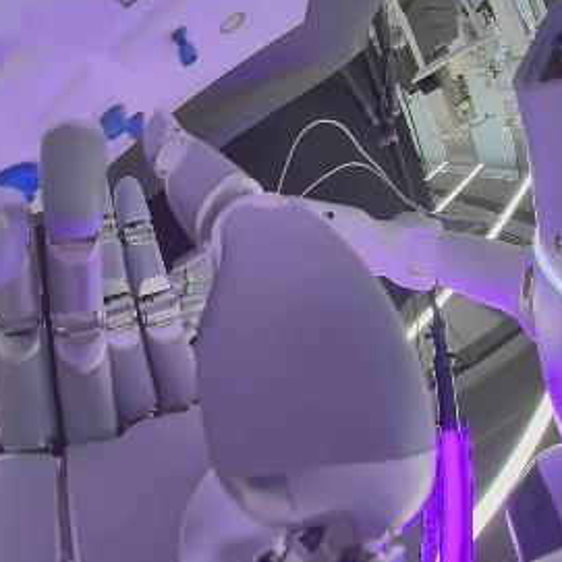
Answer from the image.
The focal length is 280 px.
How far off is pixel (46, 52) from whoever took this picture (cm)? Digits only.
9.3
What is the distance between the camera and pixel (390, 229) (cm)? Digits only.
49.2
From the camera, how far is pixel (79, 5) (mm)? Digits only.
85
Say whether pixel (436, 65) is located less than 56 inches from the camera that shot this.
No.
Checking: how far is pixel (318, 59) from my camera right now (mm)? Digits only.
449
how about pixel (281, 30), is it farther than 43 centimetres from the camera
No.
